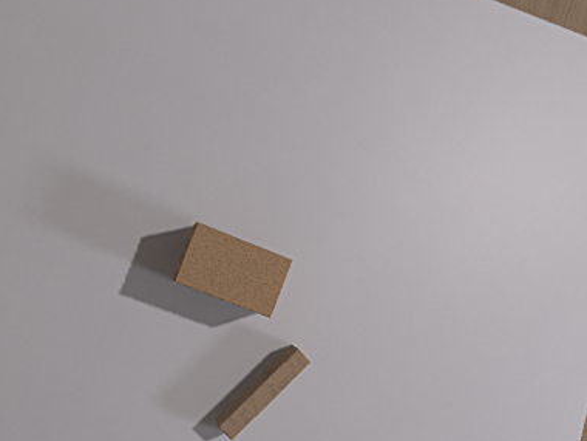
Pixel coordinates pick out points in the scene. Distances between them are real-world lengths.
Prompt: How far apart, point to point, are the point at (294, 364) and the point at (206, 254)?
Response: About 4.0 inches.

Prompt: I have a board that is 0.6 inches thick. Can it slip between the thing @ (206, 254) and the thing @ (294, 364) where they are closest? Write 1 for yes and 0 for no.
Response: 1

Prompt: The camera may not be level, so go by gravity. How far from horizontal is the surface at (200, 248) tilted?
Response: About 0 deg.

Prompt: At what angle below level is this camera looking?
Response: About 78 deg.

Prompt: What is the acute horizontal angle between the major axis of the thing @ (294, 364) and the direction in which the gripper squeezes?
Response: About 45 deg.

